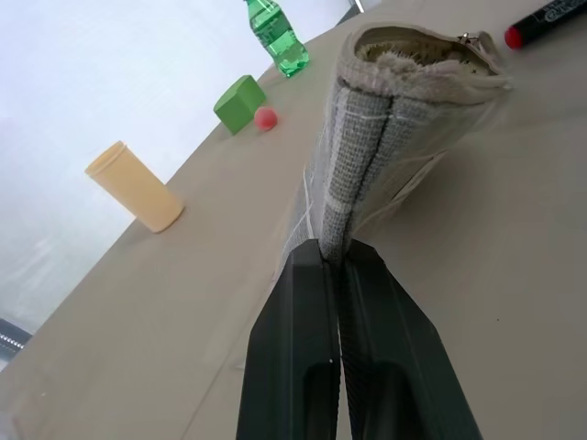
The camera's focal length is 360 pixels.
> is point 165,221 closer than 1000 mm to the camera
yep
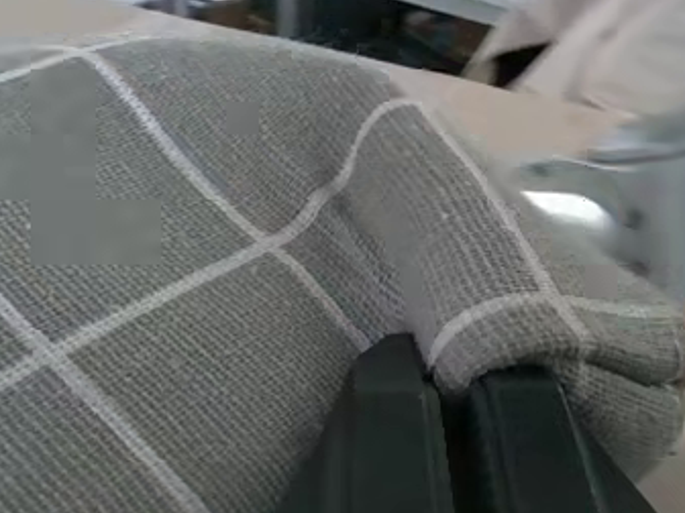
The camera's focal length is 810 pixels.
> is point 268,200 closer than 50 mm to the camera
nope
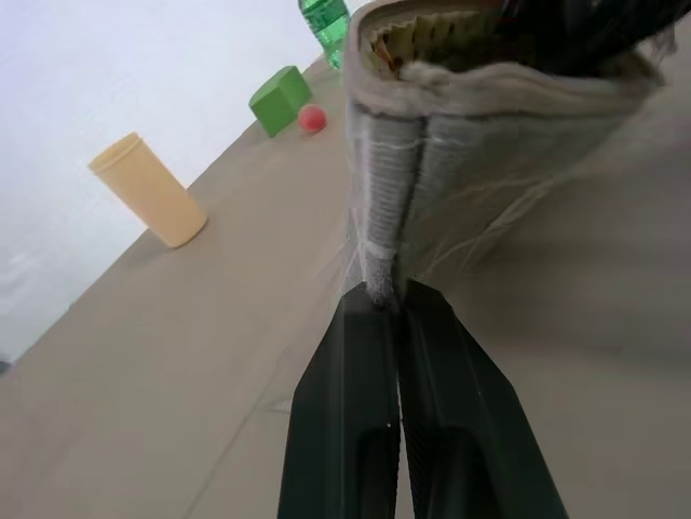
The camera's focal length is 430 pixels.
> is point 56,479 closer than 600 mm to the camera
yep
